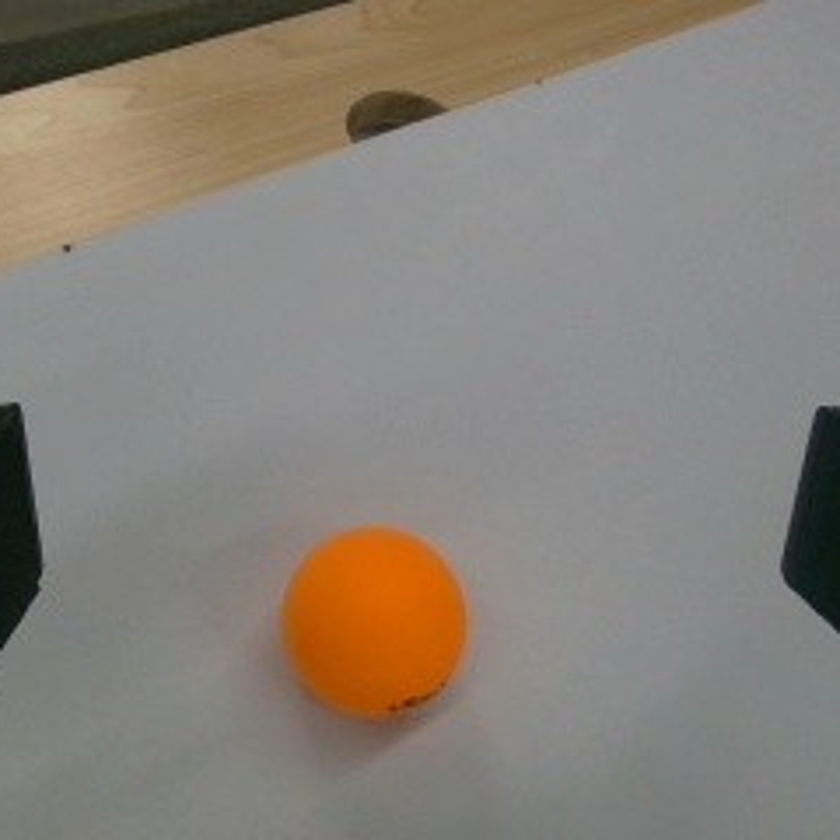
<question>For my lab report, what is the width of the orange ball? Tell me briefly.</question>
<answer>Maybe 3.9 cm.</answer>
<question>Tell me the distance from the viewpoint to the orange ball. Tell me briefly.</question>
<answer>Maybe 15.2 cm.</answer>
